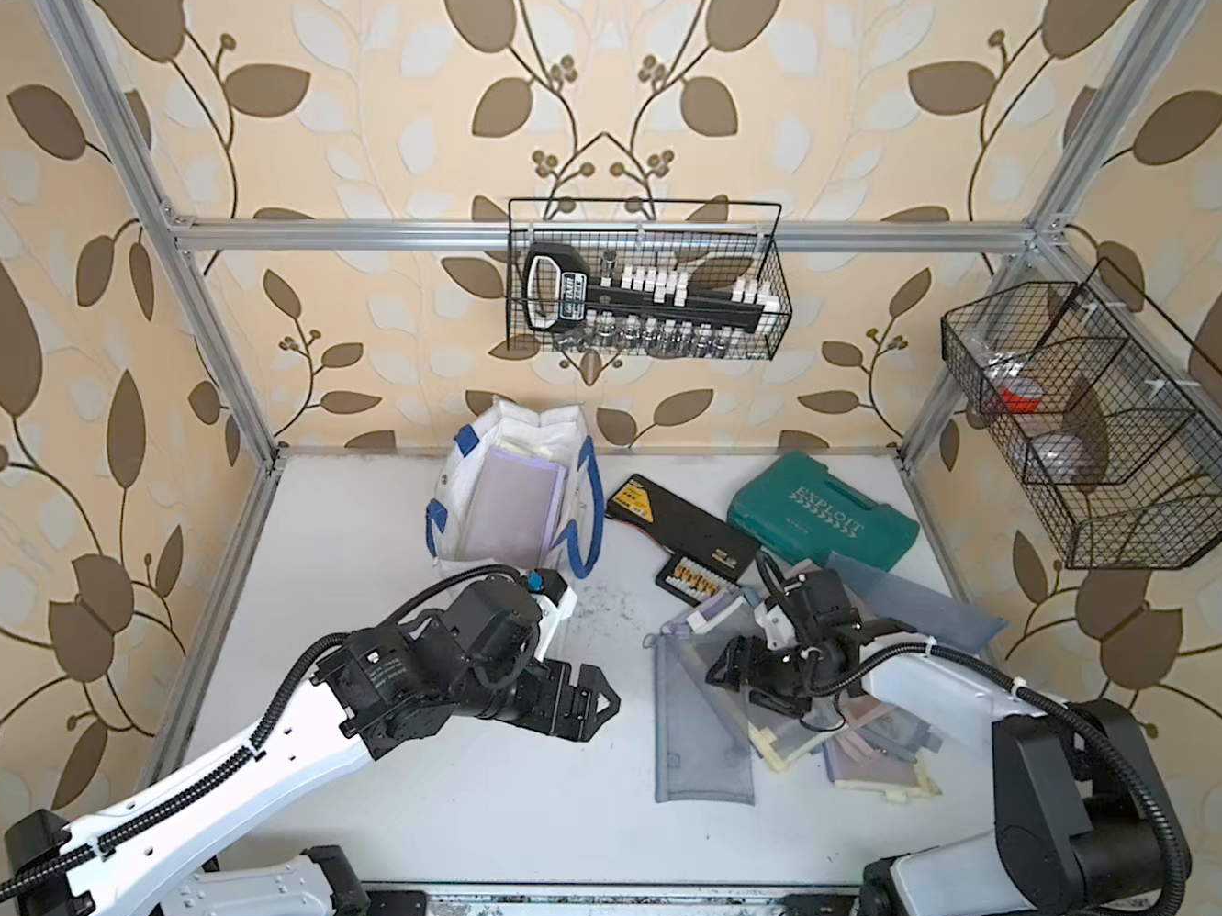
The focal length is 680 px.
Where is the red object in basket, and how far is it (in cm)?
(1021, 395), 82.3 cm
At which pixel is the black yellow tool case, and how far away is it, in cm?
(707, 554), 106.2 cm
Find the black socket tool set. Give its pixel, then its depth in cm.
(570, 295), 86.4 cm
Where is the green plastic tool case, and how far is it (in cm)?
(795, 505), 109.2 cm
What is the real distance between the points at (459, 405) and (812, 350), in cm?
59.7
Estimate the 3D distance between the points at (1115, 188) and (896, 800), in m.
0.821
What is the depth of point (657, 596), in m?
1.041
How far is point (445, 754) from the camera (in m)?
1.202
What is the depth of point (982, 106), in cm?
82.8
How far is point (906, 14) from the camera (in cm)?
75.3
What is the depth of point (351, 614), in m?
0.602
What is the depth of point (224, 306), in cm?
104.9
